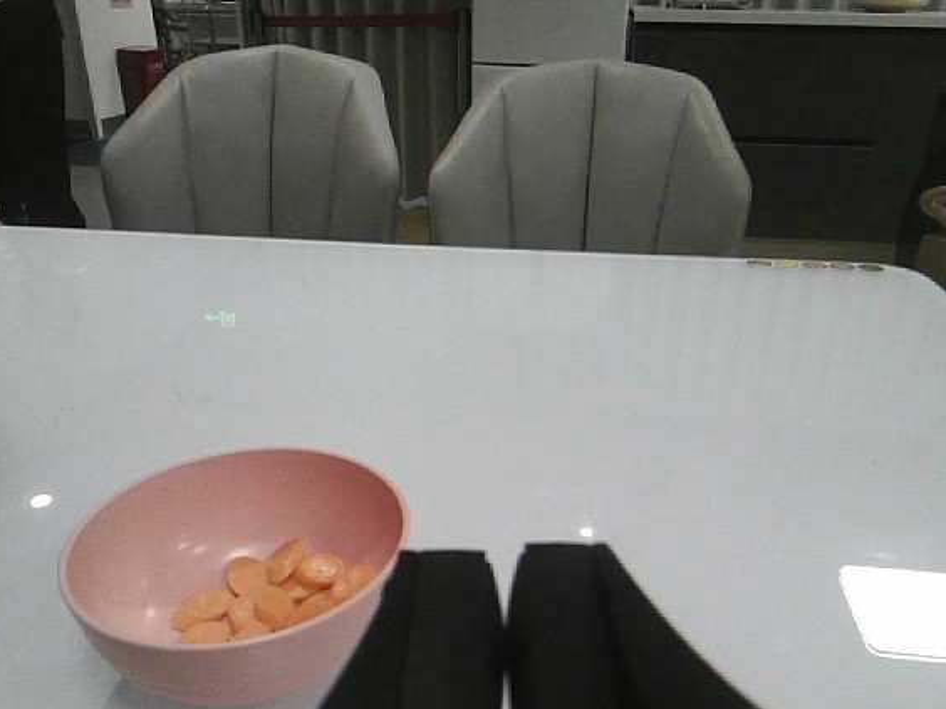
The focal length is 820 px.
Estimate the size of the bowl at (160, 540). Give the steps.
True size ~ 12.5 cm
Edge pixels: (82, 629), (409, 520)
Apparent size = sqrt((409 - 82)**2 + (629 - 520)**2) = 345 px
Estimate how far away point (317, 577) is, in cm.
36.7
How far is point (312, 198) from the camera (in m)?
1.339
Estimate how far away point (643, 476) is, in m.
0.485
